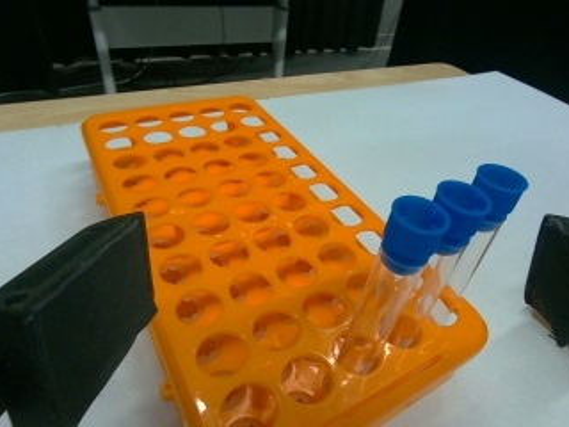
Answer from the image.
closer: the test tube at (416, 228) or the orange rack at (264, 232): test tube
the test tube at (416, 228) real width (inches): 0.6
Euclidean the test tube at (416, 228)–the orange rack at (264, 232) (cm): 10.5
